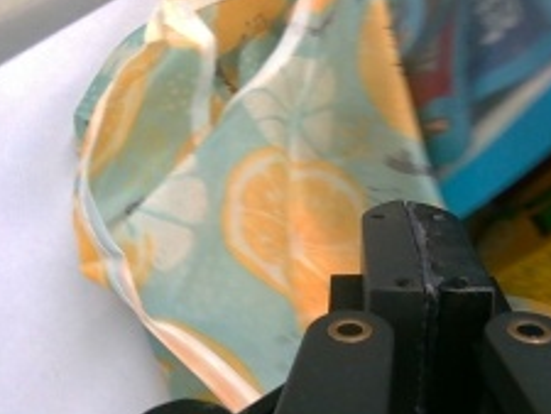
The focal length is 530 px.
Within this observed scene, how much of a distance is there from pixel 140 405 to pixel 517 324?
0.347ft

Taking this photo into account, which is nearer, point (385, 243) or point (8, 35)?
point (385, 243)

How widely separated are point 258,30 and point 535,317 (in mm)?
147

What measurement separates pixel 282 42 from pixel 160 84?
0.04 m

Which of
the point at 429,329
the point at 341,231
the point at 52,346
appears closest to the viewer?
the point at 429,329

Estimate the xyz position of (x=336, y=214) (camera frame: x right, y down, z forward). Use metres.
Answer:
(0.014, 0.002, 0.121)

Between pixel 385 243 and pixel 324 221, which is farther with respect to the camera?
pixel 324 221

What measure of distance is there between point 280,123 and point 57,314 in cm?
7.7

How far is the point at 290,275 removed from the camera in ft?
0.38

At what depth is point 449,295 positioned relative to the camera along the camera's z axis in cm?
7.4

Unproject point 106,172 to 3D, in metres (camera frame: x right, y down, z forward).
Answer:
(-0.040, -0.008, 0.136)

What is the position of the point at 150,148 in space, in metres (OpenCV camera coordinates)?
(-0.031, -0.015, 0.144)

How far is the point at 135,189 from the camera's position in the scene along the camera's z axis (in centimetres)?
14.1

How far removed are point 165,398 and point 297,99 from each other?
8.8 centimetres

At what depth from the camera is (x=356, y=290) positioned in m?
0.09

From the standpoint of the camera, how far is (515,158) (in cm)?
10.6

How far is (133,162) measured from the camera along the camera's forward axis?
141mm

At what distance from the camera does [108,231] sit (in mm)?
124

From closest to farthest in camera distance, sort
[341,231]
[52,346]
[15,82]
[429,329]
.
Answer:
[429,329]
[341,231]
[52,346]
[15,82]

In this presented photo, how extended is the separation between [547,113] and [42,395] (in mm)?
134

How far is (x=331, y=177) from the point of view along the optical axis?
0.432ft

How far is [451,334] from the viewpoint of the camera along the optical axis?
7.5cm

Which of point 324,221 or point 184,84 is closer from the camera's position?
point 324,221
